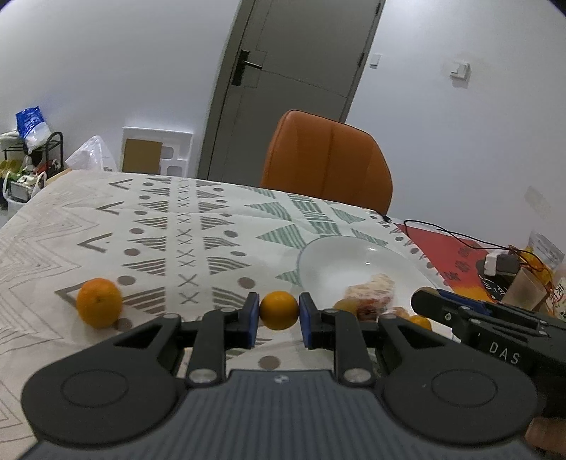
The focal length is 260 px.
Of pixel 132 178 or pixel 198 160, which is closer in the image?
pixel 132 178

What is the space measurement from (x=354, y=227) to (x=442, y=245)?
30.0 centimetres

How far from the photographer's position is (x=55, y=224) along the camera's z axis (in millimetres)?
255

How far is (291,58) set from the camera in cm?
138.5

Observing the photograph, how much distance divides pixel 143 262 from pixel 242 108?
1.503 meters

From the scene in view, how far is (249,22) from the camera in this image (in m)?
1.186

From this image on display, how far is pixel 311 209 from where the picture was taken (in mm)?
508

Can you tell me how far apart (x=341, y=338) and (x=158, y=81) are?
1.706 m

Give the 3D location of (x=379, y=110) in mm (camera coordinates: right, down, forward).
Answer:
(588, -754, 1372)

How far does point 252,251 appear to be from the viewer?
1.097 feet

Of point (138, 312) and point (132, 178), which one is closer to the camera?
point (138, 312)

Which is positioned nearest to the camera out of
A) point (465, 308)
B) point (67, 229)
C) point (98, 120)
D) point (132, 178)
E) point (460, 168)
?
point (465, 308)

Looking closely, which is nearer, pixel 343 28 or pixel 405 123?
pixel 405 123

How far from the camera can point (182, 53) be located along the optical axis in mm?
1204

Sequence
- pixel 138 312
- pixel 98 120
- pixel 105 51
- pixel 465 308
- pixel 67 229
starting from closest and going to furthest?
pixel 465 308
pixel 138 312
pixel 67 229
pixel 105 51
pixel 98 120

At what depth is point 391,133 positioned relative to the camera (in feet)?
4.195

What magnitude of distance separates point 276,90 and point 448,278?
149.1 cm

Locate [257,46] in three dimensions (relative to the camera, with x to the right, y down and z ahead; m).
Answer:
(-0.143, -1.155, 1.290)

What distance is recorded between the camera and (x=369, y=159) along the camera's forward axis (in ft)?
2.777

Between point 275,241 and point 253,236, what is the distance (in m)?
0.033

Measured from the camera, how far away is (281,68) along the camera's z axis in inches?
55.48

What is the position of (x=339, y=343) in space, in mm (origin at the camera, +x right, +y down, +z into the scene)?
(19, 34, 78)

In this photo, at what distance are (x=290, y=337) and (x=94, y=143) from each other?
1.595 metres
